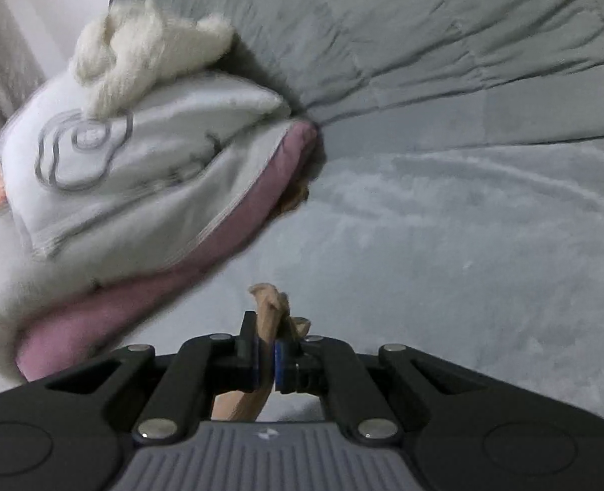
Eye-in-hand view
Question: Is the camera more than 20 cm away from the printed white pillow at (128, 185)?
Answer: yes

Question: Is point (1, 76) nearer to the camera than point (5, 371), or the other way round?
Answer: point (5, 371)

Question: Kindly provide the distance between the printed white pillow at (128, 185) and point (1, 76).
Answer: 226.4 cm

Question: Roughly how far is point (214, 6) from point (571, 334) in the actual scene?
Answer: 60.4 cm

